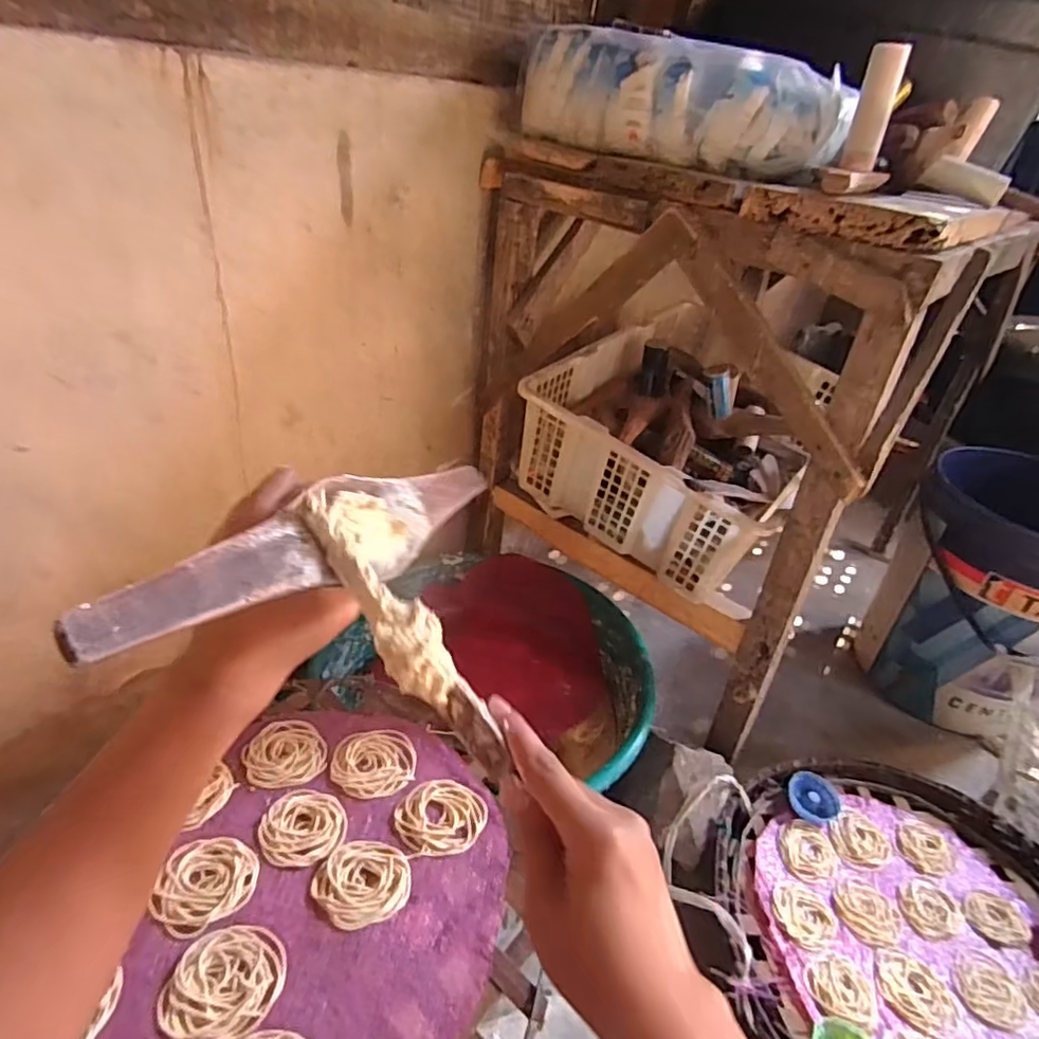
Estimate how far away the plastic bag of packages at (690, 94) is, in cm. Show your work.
Opposite edges: (525, 73), (848, 133)
True span across the view: about 37.0 cm
Span in pixels = sqrt((848 - 525)^2 + (133 - 73)^2) = 329 px
Focal length: about 640 px
Depth = focal length * true span / span in pixels = 640 * 37.0 / 329 = 72.0 cm
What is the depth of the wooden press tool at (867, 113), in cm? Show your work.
Opposite edges: (908, 43), (843, 195)
True span across the view: about 16.5 cm
Span in pixels = sqrt((908 - 843)^2 + (195 - 43)^2) = 165 px
Depth = focal length * true span / span in pixels = 640 * 16.5 / 165 = 64.0 cm
